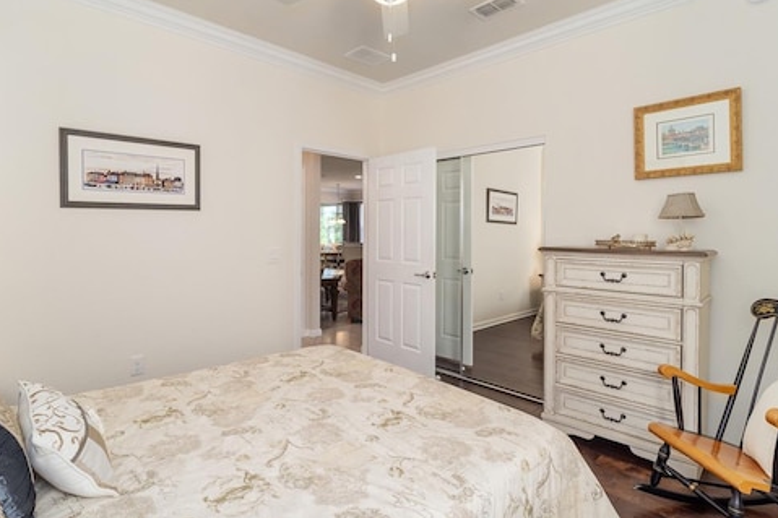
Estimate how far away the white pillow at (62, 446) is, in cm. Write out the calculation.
Endpoints: (20, 381), (117, 494)
Physical size ≈ 40.0 cm
Size in the image = √((117 - 20)² + (494 - 381)²) = 149 px
Focal length ≈ 430 px
Depth = focal length · physical size / size in the image = 430 · 40.0 / 149 = 115.4 cm
